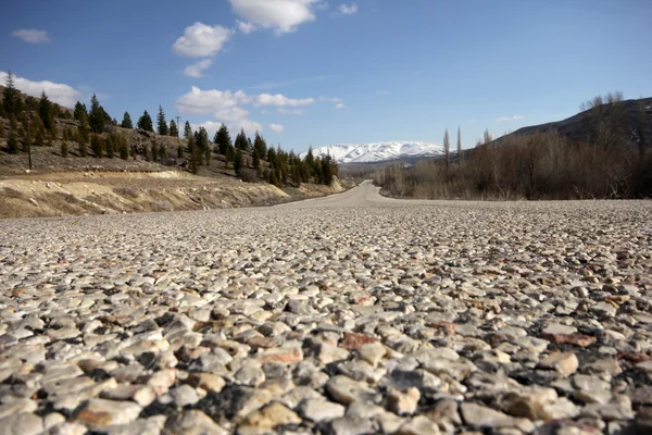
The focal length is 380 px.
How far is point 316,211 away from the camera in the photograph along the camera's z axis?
22.1m

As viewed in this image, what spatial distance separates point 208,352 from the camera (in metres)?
2.17

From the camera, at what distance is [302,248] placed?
6750 mm

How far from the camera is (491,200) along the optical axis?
31.1m

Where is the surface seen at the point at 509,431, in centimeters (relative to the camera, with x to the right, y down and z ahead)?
(69, 81, 142)

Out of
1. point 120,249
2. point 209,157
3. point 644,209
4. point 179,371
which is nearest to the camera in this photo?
point 179,371

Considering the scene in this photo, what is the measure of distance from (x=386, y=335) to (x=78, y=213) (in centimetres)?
2543

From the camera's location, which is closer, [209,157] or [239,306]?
[239,306]

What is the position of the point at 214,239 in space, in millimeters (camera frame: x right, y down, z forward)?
(-2517, 503, 8477)

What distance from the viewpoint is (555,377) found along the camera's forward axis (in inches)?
72.7

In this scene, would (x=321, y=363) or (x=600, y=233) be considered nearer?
(x=321, y=363)

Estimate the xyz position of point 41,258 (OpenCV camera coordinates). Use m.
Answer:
(-4.69, 0.67, 6.20)

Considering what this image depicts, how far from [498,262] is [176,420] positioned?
14.5ft

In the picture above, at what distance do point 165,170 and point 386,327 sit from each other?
48.9m

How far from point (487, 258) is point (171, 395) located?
4.59 meters

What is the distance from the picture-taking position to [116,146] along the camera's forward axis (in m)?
55.2

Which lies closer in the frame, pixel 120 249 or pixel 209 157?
pixel 120 249

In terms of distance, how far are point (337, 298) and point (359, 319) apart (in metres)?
0.62

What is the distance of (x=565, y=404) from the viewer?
162 cm

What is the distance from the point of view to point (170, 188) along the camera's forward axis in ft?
104

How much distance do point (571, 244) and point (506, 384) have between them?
5.41 meters

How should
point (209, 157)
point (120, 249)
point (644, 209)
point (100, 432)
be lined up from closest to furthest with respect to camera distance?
point (100, 432) < point (120, 249) < point (644, 209) < point (209, 157)

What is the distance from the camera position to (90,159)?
42.6 meters
